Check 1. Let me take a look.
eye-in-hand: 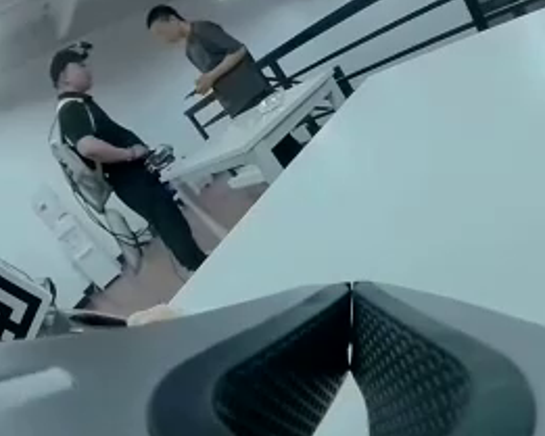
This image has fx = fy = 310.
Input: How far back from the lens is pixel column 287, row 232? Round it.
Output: From the lens, pixel column 287, row 232 is about 37 centimeters away.
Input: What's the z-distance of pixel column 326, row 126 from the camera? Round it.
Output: From the lens, pixel column 326, row 126 is about 58 centimeters away.
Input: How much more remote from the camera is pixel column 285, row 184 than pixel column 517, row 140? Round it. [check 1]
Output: Behind pixel column 517, row 140, at a greater camera distance, sits pixel column 285, row 184, by 27 centimeters.
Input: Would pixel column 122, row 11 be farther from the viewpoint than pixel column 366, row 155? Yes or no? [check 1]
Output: Yes
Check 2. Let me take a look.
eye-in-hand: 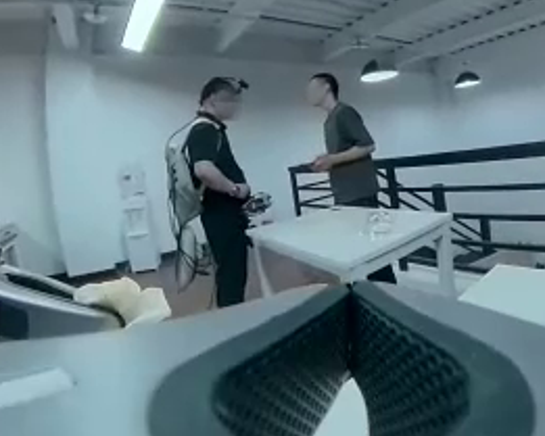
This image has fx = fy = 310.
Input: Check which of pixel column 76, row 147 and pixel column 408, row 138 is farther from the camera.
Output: Of pixel column 76, row 147 and pixel column 408, row 138, the one sitting further away is pixel column 408, row 138.
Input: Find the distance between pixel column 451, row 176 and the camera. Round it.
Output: The estimated depth of pixel column 451, row 176 from the camera is 497 centimeters.
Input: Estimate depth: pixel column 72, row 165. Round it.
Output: The distance from the camera to pixel column 72, row 165 is 350 centimeters.
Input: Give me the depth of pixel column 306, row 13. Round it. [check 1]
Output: Relative to the camera, pixel column 306, row 13 sits at a depth of 505 centimeters.
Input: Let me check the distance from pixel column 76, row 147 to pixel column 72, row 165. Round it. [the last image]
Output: The distance of pixel column 76, row 147 from pixel column 72, row 165 is about 21 centimeters.
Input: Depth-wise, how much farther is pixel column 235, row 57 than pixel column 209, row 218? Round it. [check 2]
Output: Subtracting the depth of pixel column 209, row 218 from that of pixel column 235, row 57 gives 201 centimeters.
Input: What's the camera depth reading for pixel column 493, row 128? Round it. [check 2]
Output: The estimated depth of pixel column 493, row 128 from the camera is 448 centimeters.
